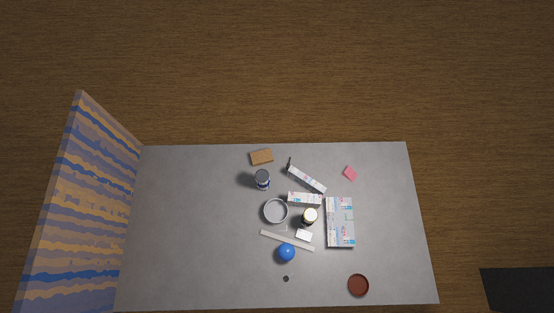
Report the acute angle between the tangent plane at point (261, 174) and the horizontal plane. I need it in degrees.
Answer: 1
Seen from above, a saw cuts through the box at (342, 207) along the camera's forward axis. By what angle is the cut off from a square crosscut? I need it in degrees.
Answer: 89
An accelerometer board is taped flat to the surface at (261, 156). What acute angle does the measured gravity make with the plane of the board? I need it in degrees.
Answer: 90
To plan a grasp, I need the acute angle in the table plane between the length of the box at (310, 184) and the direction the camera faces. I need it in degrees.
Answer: 57
